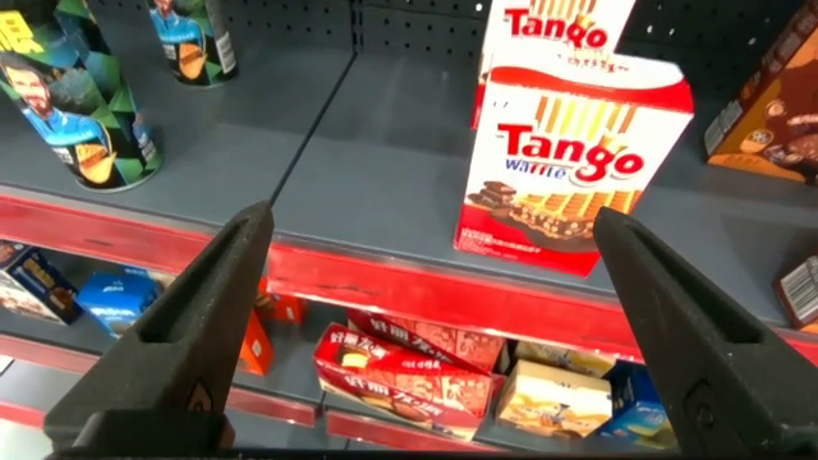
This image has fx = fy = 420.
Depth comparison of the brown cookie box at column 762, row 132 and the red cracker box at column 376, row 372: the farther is the red cracker box.
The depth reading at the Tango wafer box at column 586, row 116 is 21.2 cm.
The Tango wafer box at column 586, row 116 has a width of 9.8 cm.
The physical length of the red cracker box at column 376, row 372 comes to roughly 24.7 cm.
